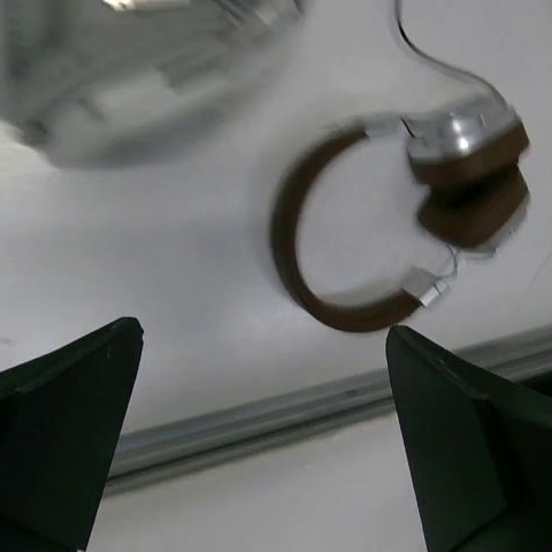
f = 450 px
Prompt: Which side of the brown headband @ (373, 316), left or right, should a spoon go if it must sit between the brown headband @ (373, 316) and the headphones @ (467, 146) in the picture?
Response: right

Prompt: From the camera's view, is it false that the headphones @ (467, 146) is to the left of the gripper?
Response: yes

